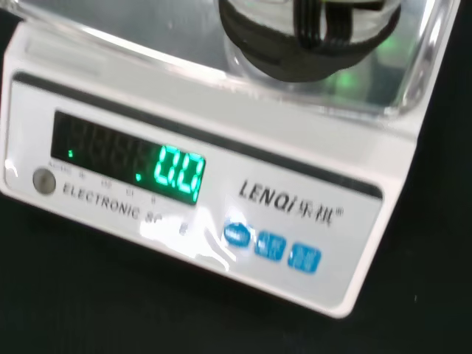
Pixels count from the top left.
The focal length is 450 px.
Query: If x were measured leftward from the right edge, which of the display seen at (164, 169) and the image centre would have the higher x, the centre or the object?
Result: The object
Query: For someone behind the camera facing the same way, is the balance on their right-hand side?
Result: No
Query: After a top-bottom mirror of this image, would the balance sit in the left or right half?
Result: Left
